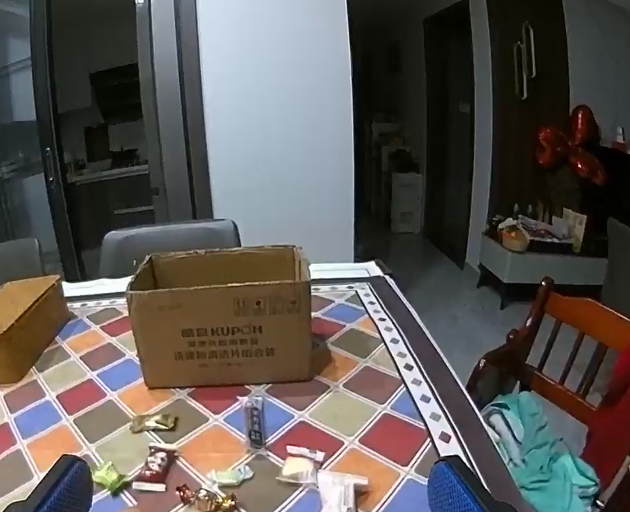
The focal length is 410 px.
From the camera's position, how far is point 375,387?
20.78 inches

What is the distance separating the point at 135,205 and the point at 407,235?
2546 millimetres

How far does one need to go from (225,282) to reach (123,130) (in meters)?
3.611

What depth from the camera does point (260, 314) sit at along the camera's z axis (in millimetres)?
492

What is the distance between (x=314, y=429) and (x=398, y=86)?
420.7 centimetres

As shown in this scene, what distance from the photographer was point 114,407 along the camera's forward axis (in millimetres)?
471

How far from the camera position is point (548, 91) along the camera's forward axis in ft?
7.570

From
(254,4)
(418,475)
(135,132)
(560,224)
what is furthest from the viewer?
(135,132)

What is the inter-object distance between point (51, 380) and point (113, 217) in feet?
10.892

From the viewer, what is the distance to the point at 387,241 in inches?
144.75

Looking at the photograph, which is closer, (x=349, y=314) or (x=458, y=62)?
(x=349, y=314)

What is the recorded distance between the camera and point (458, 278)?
2.883 m

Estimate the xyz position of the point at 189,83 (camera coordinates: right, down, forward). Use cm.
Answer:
(-47.1, -71.5, 148.8)

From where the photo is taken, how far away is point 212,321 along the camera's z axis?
19.19 inches

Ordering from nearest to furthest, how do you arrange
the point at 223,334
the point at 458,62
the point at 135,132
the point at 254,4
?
1. the point at 223,334
2. the point at 254,4
3. the point at 458,62
4. the point at 135,132

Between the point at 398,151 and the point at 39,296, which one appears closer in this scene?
the point at 39,296

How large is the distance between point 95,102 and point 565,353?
4196mm

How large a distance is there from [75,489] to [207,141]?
1.624 meters

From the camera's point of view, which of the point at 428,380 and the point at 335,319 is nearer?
the point at 428,380

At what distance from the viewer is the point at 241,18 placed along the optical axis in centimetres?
142.4

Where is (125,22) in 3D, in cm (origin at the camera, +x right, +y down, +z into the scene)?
(-159.8, -224.7, 302.8)

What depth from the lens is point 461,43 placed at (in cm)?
274.5

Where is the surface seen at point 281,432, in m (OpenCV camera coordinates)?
(-0.037, 0.204, 0.443)
